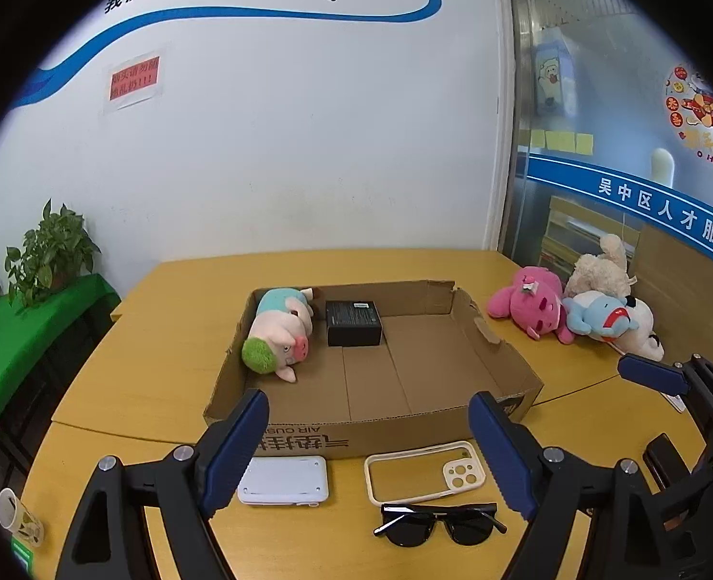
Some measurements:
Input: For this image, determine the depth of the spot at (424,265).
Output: Roughly 37.4 inches.
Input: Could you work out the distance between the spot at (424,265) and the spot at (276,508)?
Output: Roughly 32.5 inches.
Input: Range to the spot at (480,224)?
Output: Roughly 43.7 inches.
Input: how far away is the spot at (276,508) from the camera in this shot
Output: Roughly 10.4 inches.
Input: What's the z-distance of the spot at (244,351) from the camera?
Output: Roughly 16.6 inches.
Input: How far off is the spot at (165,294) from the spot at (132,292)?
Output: Roughly 6.0 inches.
